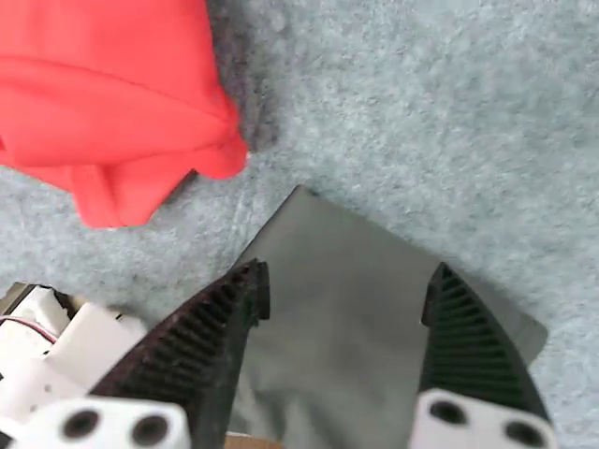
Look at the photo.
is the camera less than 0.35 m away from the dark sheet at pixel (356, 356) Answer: Yes.
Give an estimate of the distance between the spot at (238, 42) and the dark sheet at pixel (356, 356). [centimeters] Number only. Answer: 18.5
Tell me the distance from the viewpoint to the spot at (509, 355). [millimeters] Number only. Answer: 88
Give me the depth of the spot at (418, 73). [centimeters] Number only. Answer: 19.1
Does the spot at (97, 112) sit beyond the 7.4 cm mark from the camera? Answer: Yes.
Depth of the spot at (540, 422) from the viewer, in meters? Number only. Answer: 0.073
